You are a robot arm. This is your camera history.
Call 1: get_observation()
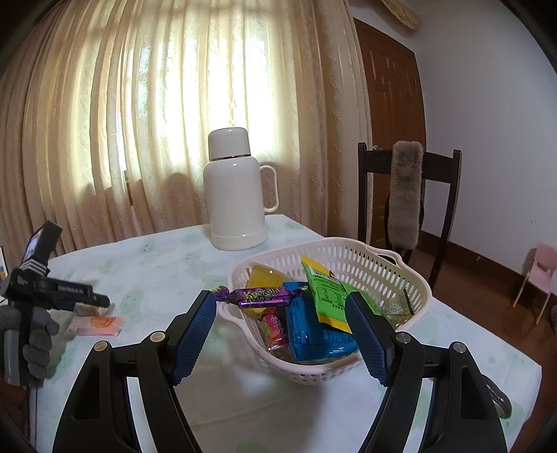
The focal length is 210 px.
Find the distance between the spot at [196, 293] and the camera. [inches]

About 11.6 inches from the camera.

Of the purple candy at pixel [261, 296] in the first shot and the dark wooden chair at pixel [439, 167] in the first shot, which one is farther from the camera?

The dark wooden chair lies farther out.

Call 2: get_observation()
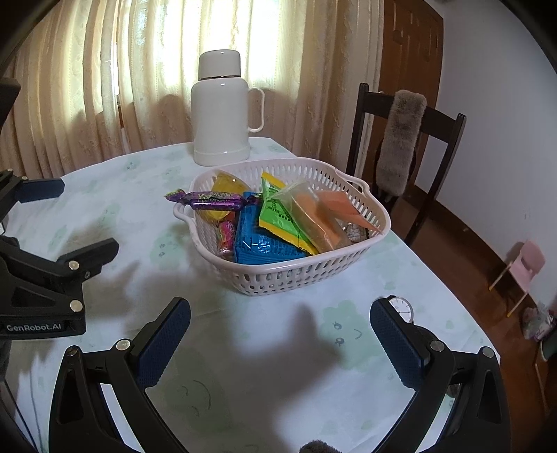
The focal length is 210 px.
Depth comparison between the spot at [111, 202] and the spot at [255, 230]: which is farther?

The spot at [111, 202] lies farther out.

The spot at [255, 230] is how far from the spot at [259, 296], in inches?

Just about 2.5 inches.

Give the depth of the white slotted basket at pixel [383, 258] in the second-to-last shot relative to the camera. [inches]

The camera is 8.4 inches from the white slotted basket at pixel [383, 258] in the second-to-last shot.

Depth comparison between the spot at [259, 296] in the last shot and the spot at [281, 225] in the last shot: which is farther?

Looks like the spot at [259, 296] in the last shot.

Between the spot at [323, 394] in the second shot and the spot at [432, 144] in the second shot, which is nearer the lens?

The spot at [323, 394] in the second shot is the nearer one.

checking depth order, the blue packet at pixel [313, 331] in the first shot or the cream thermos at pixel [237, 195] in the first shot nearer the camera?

That would be the blue packet.

